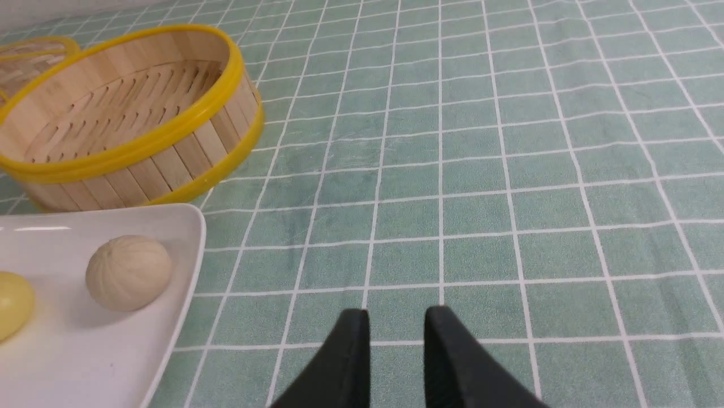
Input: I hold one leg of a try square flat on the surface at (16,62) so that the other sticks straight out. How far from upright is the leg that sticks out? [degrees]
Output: 12 degrees
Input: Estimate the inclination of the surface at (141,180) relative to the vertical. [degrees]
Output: 1 degree
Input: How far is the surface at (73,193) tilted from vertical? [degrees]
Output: 1 degree
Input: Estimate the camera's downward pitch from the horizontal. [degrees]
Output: 43 degrees
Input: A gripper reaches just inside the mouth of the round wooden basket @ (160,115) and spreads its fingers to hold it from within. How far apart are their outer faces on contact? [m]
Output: 0.22 m
